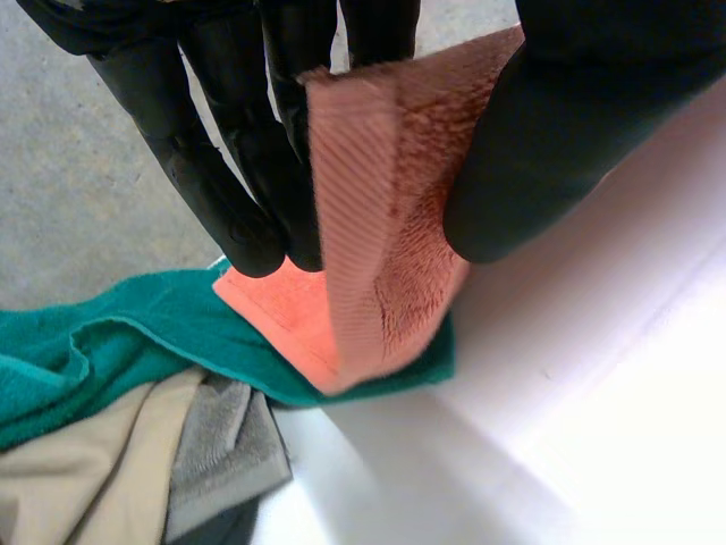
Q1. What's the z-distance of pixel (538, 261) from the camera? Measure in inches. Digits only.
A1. 11.1

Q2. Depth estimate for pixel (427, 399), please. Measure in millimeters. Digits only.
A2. 251

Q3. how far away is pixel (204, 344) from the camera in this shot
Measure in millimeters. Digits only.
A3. 313

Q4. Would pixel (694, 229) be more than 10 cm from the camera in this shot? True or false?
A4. true

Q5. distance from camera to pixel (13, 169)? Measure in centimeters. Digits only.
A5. 49.5

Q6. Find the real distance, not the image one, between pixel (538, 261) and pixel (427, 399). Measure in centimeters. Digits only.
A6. 11.3

